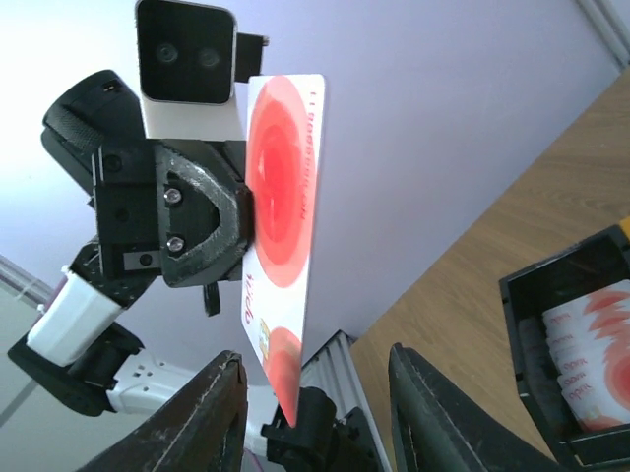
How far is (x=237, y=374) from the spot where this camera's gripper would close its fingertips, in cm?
2.0

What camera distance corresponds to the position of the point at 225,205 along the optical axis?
125 mm

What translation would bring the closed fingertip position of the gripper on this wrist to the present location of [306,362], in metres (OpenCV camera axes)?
(-0.021, 0.223, 0.693)

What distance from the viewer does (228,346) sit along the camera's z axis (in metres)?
0.745

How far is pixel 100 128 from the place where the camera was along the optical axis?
0.751 feet

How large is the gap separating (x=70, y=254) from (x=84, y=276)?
0.421m

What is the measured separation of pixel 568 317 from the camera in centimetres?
39.0

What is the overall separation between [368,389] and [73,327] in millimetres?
413

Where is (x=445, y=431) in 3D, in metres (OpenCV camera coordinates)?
(0.021, 0.032, 0.063)

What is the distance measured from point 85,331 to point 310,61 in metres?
0.506

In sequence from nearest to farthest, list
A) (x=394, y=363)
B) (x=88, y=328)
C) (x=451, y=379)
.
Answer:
(x=394, y=363)
(x=88, y=328)
(x=451, y=379)

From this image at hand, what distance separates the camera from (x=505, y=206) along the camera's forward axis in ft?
2.094

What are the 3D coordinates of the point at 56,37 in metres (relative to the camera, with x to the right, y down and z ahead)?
(-0.392, -0.301, 0.574)

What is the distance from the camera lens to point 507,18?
645mm

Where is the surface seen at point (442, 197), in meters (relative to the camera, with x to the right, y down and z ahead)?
(0.234, -0.075, 0.714)

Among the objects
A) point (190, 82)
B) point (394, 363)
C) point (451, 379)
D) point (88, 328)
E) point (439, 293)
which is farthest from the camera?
point (439, 293)

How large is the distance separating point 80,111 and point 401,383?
235mm

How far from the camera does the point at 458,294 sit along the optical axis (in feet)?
1.906

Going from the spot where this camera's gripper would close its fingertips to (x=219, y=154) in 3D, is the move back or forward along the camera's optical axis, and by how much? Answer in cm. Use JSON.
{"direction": "forward", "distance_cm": 6.1}

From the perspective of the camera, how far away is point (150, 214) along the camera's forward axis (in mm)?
186

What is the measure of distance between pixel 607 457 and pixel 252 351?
1.928 ft

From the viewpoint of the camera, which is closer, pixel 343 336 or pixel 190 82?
pixel 190 82

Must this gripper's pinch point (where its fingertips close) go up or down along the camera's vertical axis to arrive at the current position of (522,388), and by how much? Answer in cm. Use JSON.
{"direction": "down", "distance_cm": 9.2}

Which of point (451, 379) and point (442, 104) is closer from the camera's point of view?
point (451, 379)

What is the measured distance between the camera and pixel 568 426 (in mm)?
312

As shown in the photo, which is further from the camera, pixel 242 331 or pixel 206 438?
pixel 242 331

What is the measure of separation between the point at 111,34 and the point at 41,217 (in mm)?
325
